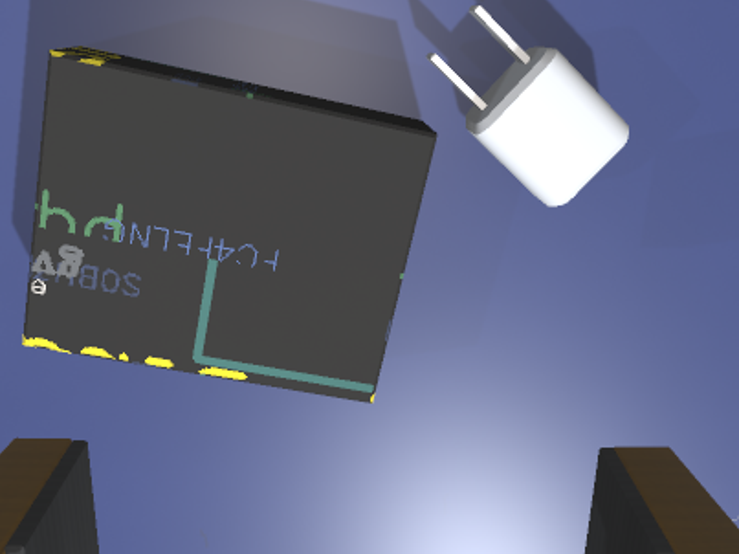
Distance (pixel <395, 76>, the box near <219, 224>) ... 0.052 metres
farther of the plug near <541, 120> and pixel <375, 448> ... Pixel <375, 448>
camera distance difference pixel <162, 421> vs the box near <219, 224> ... 0.039 metres
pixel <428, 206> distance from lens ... 0.193 metres
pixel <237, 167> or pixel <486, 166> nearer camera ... Pixel <237, 167>
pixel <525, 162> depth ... 0.171 metres
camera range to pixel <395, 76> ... 0.183 metres
